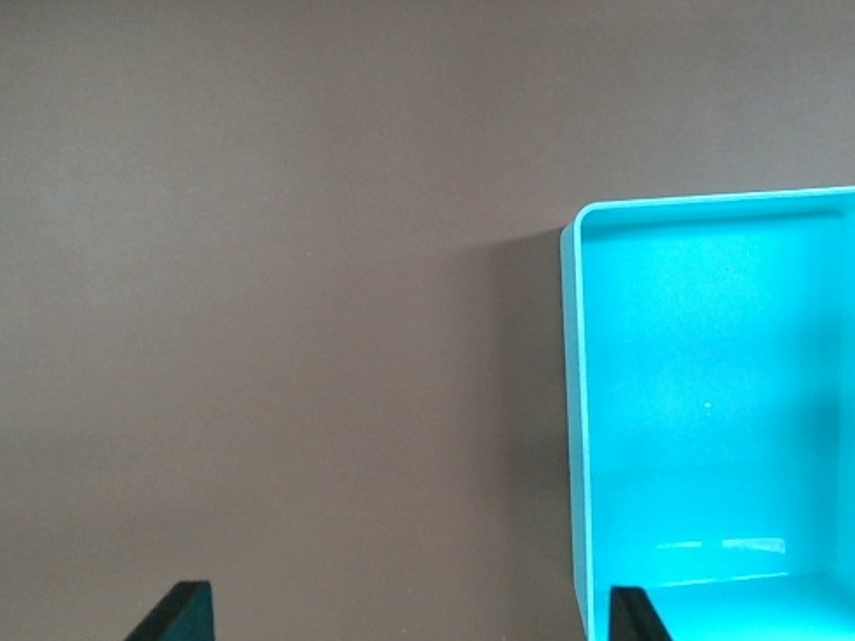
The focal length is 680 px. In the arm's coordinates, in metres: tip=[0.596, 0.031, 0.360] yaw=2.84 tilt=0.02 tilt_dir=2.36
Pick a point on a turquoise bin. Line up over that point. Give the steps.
Turquoise bin: pixel (758, 336)
Where the gripper would land: (433, 374)
Gap right in the image ≈ 0.254 m
Gap up in the image ≈ 0.025 m
Image right, in the arm's axes = (cos(yaw), sin(yaw)) = (cos(2.84), sin(2.84)) = (-0.955, 0.297)
Image up, in the arm's axes = (-sin(yaw), cos(yaw)) = (-0.297, -0.955)
Move = gap right × image right + gap up × image up = 0.254 × (-0.955, 0.297) + 0.025 × (-0.297, -0.955) = (-0.250, 0.052) m
New position = tip + move = (0.596, 0.031) + (-0.250, 0.052) = (0.346, 0.083) m
Length of the move = √((-0.250)² + 0.052²) = 0.255 m
Lined up already (within 0.02 m)? 0.255 ≥ 0.02, so no
